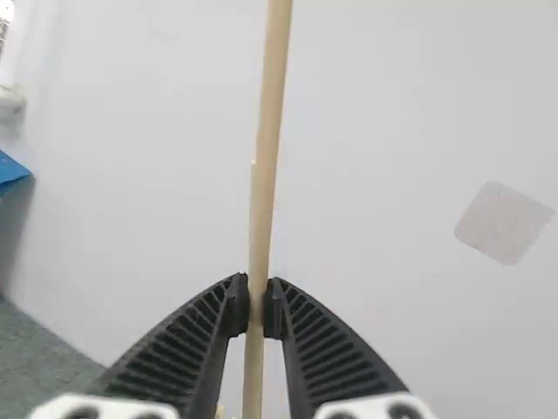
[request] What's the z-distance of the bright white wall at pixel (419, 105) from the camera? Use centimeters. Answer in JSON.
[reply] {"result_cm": 33.6}
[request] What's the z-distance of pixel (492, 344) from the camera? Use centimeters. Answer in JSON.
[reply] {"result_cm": 34.3}
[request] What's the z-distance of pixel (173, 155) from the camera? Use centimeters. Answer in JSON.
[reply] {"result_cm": 41.6}
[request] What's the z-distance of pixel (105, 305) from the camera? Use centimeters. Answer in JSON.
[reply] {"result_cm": 47.1}
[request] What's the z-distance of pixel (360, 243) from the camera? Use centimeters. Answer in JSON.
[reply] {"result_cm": 36.6}
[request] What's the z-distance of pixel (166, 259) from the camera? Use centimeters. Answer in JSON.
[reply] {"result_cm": 43.4}
